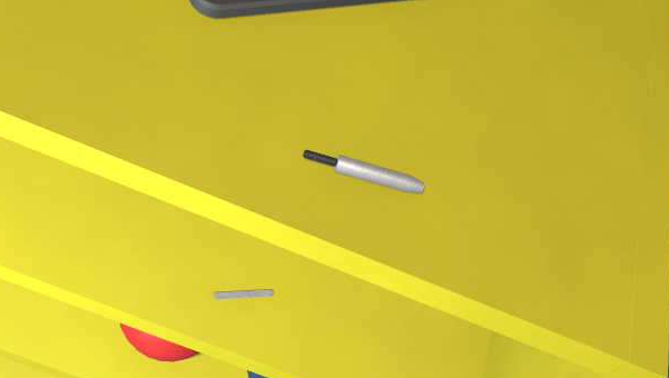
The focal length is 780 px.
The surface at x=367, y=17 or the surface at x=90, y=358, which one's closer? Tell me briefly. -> the surface at x=367, y=17
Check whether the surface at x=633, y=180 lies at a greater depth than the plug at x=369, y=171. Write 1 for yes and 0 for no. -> 1
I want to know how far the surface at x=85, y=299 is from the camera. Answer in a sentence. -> That's 419 mm.
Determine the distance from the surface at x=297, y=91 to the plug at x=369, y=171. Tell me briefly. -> 49 mm or so.
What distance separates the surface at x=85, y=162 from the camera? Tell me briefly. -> Close to 303 mm.
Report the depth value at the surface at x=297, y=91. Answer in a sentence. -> The surface at x=297, y=91 sits about 335 mm away.
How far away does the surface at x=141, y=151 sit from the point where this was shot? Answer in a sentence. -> Its depth is about 298 mm.
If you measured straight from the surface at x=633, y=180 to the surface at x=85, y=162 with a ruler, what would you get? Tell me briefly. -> Straight line: 247 mm.
